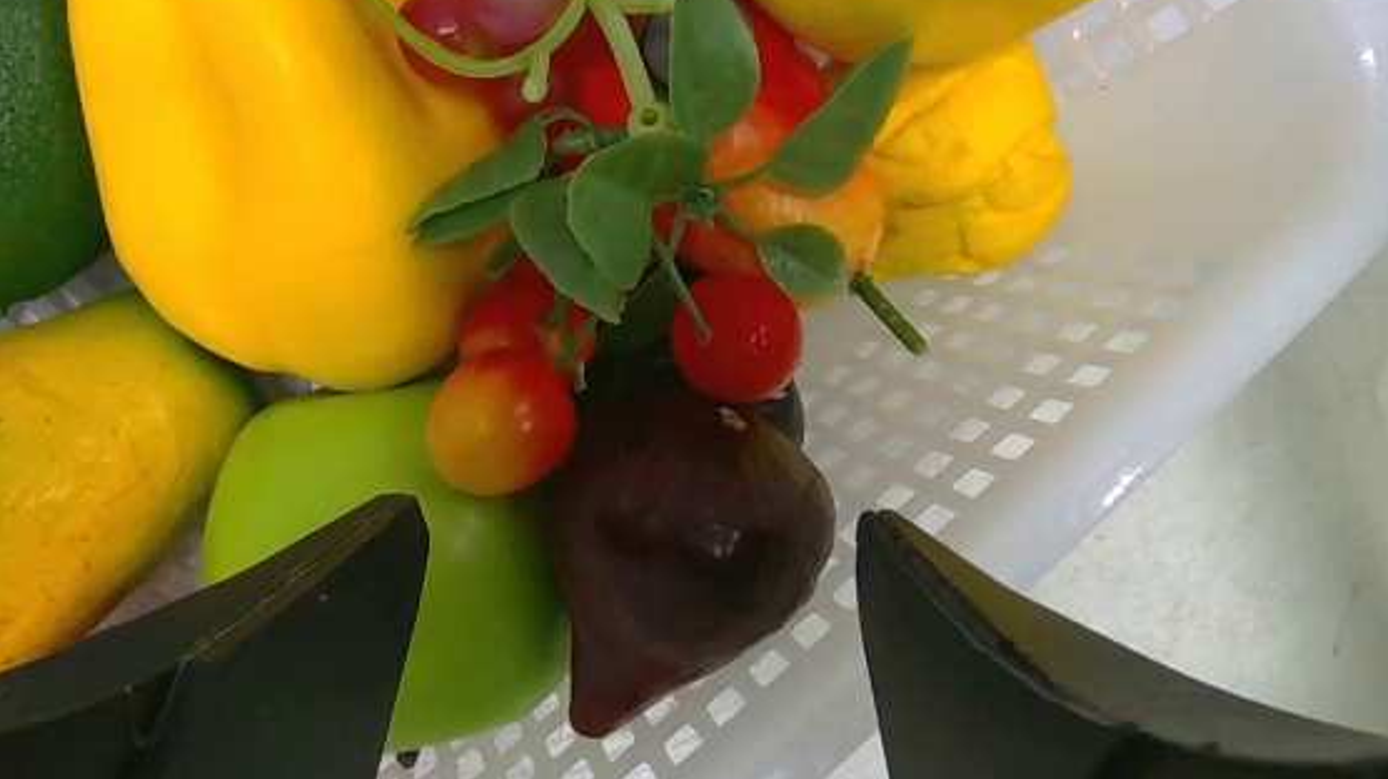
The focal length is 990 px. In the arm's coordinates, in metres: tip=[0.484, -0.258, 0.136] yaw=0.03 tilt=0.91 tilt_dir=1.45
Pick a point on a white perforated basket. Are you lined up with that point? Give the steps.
White perforated basket: at (1124, 303)
Where the gripper would land if lowered vertically: (621, 516)
Gap right in the image ≈ 0.104 m
Gap up in the image ≈ 0.041 m
Image right, in the arm's axes = (cos(yaw), sin(yaw)) = (cos(0.03), sin(0.03)) = (1.000, 0.030)
Image up, in the arm's axes = (-sin(yaw), cos(yaw)) = (-0.030, 1.000)
Move = gap right × image right + gap up × image up = 0.104 × (1.000, 0.030) + 0.041 × (-0.030, 1.000) = (0.103, 0.044) m
Target = tip + move = (0.484, -0.258) + (0.103, 0.044) = (0.587, -0.214) m
Length of the move = √(0.103² + 0.044²) = 0.112 m
Lined up (within 0.02 m)? 0.112 ≥ 0.02, so no
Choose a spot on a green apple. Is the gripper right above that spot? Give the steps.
Green apple: at (328, 463)
Where the gripper would land if lowered vertically: (621, 516)
Gap right in the image ≈ -0.051 m
Gap up in the image ≈ 0.009 m
Image right, in the arm's axes = (cos(yaw), sin(yaw)) = (cos(0.03), sin(0.03)) = (1.000, 0.030)
Image up, in the arm's axes = (-sin(yaw), cos(yaw)) = (-0.030, 1.000)
Move = gap right × image right + gap up × image up = -0.051 × (1.000, 0.030) + 0.009 × (-0.030, 1.000) = (-0.051, 0.007) m
Target = tip + move = (0.484, -0.258) + (-0.051, 0.007) = (0.433, -0.251) m
Length of the move = √((-0.051)² + 0.007²) = 0.051 m
Lined up (within 0.02 m)? 0.051 ≥ 0.02, so no
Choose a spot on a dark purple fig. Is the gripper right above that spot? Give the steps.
Dark purple fig: at (675, 528)
Where the gripper would land if lowered vertically: (621, 516)
Gap right in the image ≈ 0.009 m
Gap up in the image ≈ -0.001 m
Image right, in the arm's axes = (cos(yaw), sin(yaw)) = (cos(0.03), sin(0.03)) = (1.000, 0.030)
Image up, in the arm's axes = (-sin(yaw), cos(yaw)) = (-0.030, 1.000)
Move = gap right × image right + gap up × image up = 0.009 × (1.000, 0.030) + (-0.001) × (-0.030, 1.000) = (0.009, -0.001) m
Target = tip + move = (0.484, -0.258) + (0.009, -0.001) = (0.493, -0.259) m
Length of the move = √(0.009² + (-0.001)²) = 0.009 m
Lined up (within 0.02 m)? 0.009 < 0.02, so yes
